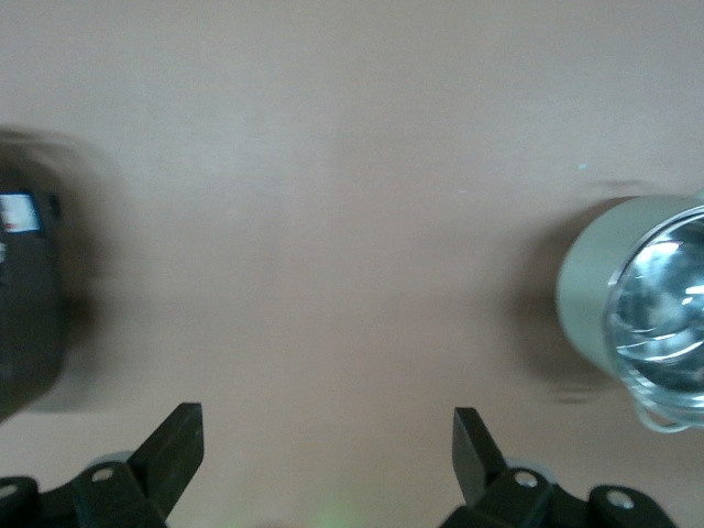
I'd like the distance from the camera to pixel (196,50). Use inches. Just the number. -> 21.5
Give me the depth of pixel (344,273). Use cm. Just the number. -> 59.7
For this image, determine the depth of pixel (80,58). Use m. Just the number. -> 0.552
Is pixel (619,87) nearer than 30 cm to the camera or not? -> no
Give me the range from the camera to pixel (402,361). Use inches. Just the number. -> 24.4
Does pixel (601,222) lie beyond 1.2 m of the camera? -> no
